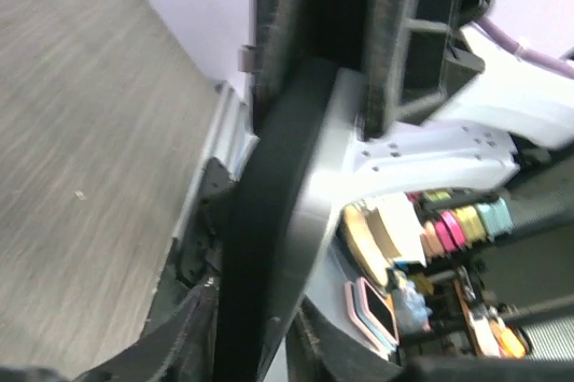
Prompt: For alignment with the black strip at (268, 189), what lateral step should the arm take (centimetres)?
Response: Something like 0.5 cm right.

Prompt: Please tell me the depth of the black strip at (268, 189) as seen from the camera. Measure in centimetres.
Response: Looks like 8.0 cm.

